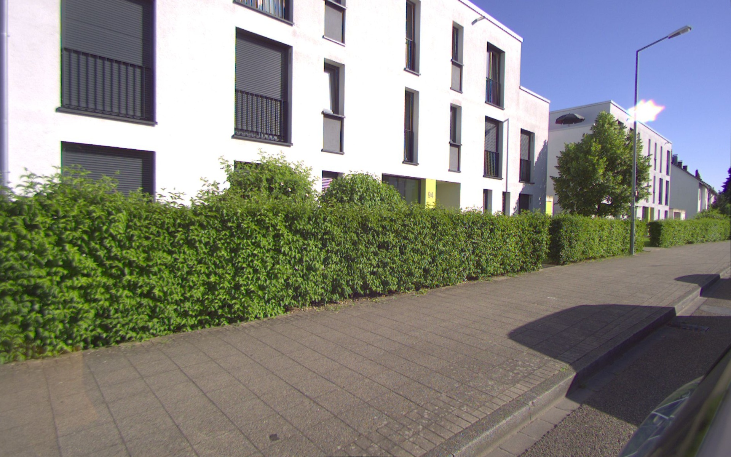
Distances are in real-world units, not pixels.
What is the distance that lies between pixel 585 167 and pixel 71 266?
62.6ft

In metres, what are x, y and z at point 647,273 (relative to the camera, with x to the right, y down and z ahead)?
(7.60, 1.25, 9.99)

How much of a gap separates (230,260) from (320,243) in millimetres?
1344

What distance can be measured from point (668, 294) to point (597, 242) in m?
6.40

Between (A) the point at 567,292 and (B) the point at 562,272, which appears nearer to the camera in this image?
(A) the point at 567,292

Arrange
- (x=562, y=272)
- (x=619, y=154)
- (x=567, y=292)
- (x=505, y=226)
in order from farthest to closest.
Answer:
(x=619, y=154) → (x=562, y=272) → (x=505, y=226) → (x=567, y=292)

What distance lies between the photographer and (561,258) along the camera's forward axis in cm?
1197

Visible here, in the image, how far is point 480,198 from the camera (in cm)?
1488

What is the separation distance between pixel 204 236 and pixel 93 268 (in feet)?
3.59

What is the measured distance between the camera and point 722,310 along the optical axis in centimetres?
664

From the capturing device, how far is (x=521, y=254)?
9.67m

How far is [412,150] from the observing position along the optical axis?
12.6 meters

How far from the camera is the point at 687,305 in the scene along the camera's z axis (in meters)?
6.93

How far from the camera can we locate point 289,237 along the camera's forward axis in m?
5.16

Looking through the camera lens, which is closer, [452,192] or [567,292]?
[567,292]

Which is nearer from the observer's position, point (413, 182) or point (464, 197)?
point (413, 182)

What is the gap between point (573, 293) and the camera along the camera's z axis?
7113mm

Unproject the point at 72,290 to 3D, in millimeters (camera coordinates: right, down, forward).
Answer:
(-2780, 609, 3644)

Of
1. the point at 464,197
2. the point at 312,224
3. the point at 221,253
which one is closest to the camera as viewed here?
the point at 221,253

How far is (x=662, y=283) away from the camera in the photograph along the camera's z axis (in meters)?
8.48

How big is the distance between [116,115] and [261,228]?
418 cm

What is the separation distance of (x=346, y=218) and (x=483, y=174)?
1058 centimetres

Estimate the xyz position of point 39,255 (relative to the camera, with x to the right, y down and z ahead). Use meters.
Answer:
(-2.98, 0.28, 3.51)
